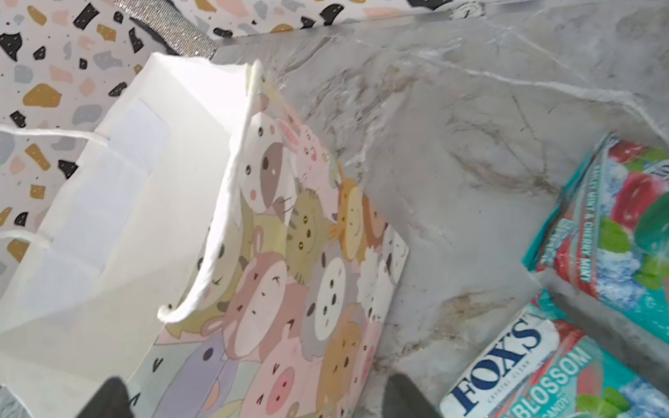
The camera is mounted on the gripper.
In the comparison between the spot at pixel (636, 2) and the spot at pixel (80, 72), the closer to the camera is the spot at pixel (636, 2).
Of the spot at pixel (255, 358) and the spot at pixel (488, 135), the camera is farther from the spot at pixel (488, 135).
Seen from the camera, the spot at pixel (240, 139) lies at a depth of 20.1 centimetres.
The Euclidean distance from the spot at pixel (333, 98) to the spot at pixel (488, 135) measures 20.3 centimetres.
